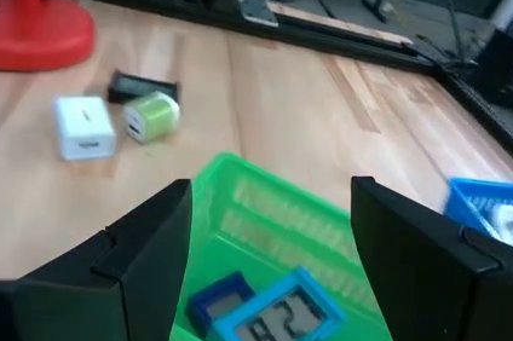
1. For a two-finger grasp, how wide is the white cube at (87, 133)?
0.035 metres
